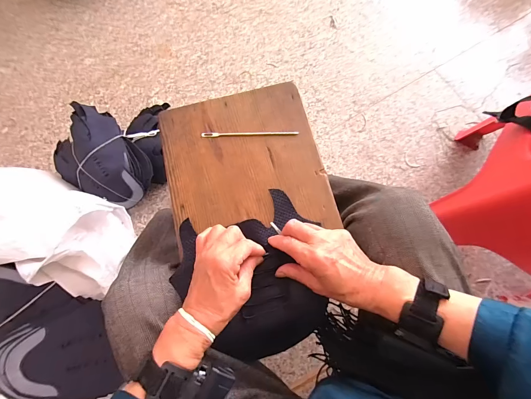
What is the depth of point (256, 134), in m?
0.41
